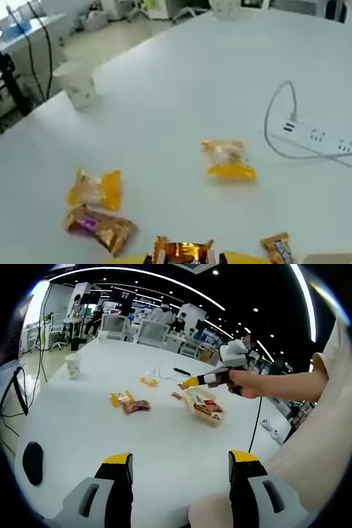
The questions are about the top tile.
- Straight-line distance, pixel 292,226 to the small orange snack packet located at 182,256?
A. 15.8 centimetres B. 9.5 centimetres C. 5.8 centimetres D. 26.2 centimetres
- A
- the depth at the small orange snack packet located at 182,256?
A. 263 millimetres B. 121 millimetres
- B
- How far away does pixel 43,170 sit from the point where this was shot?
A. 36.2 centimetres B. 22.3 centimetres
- A
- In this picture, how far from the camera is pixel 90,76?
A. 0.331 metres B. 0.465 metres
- B
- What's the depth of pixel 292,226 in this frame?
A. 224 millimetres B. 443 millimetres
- A
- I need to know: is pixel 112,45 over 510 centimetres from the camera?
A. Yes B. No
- B
